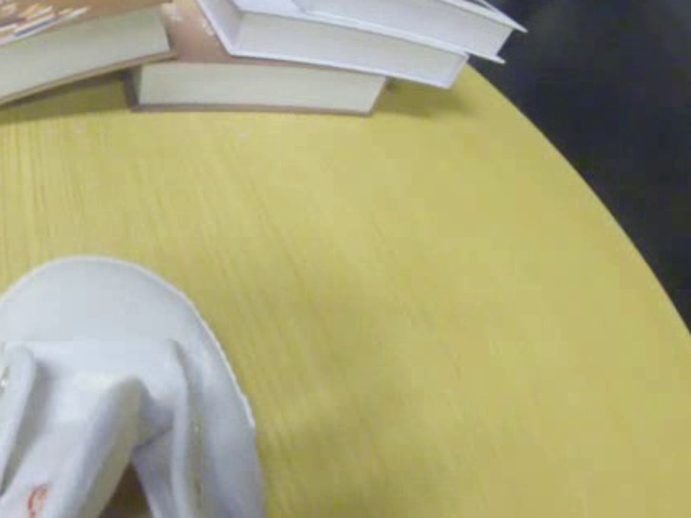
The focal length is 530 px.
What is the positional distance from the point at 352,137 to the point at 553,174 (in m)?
0.195

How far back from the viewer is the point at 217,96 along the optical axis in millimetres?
301

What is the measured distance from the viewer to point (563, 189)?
1.381ft

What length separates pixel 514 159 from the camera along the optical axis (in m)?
0.418

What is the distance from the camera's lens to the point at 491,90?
0.514m

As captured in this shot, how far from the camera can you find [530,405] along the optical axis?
249mm

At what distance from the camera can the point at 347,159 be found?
1.057 ft

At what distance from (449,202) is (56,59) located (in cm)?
24.6

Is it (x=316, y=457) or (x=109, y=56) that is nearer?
(x=316, y=457)

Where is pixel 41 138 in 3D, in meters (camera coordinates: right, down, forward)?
(-0.153, -0.079, 0.241)

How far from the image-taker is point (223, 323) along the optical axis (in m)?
0.212

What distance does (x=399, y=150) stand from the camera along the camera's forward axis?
353 mm

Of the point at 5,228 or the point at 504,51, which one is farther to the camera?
the point at 504,51

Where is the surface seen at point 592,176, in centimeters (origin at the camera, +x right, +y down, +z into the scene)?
(40.4, -16.7, 79.6)

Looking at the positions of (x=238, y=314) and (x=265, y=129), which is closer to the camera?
(x=238, y=314)

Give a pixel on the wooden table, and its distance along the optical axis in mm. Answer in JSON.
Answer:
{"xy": [456, 312], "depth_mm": 270}

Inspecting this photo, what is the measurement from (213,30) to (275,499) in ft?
1.004

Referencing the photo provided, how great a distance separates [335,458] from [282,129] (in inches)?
8.76
